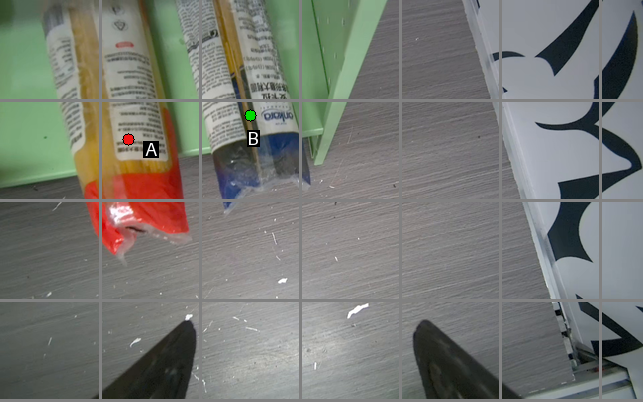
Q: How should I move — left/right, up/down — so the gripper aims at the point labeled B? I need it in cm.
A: Left by 4.3 centimeters, up by 6.5 centimeters.
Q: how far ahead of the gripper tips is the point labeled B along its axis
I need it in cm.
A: 13.1 centimeters.
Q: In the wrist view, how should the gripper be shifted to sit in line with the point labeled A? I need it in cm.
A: Left by 13.2 centimeters, up by 5.1 centimeters.
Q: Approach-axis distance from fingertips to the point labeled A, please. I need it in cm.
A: 11.1 centimeters.
